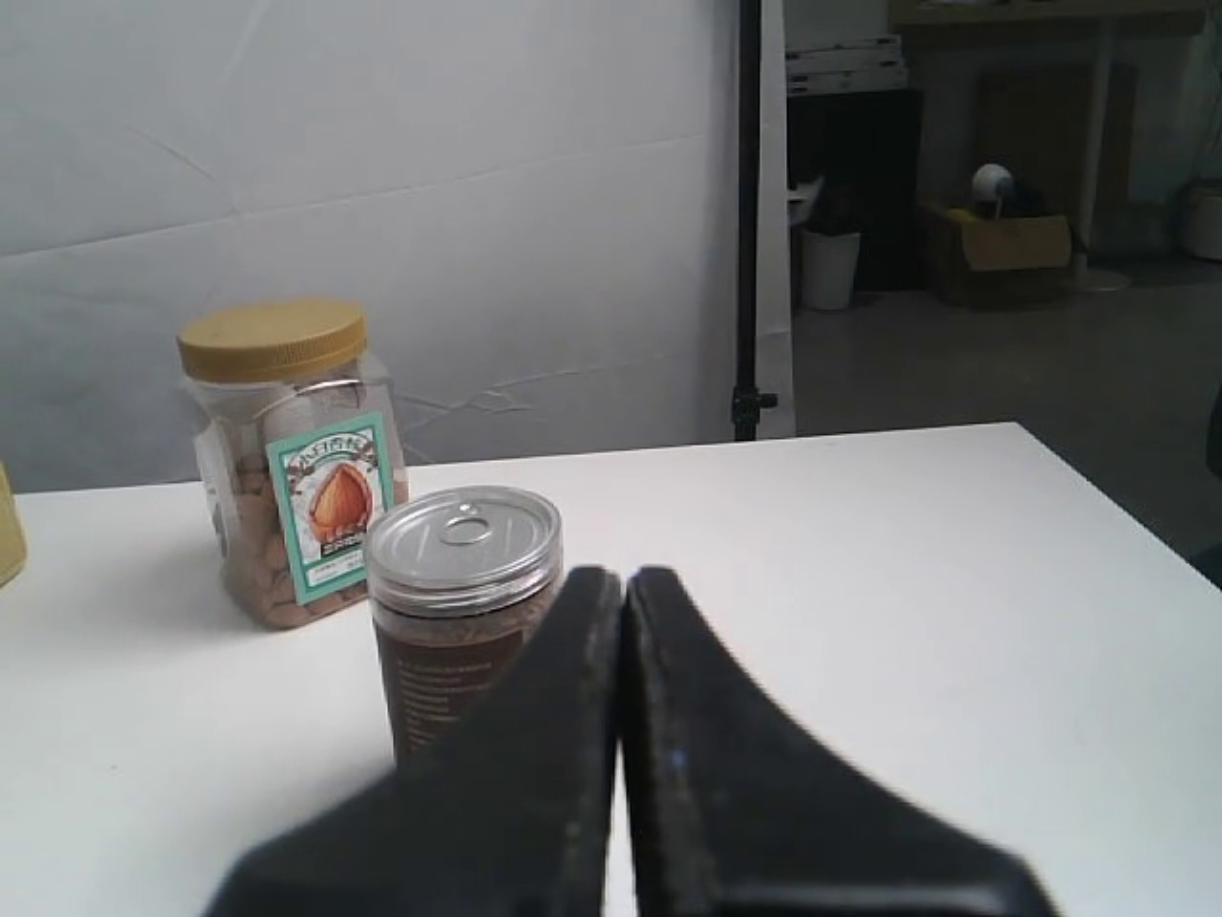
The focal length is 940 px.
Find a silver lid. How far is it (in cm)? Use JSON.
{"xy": [461, 553], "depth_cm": 36.1}
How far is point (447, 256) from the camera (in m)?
0.947
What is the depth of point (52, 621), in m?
0.548
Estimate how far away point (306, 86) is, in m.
0.878
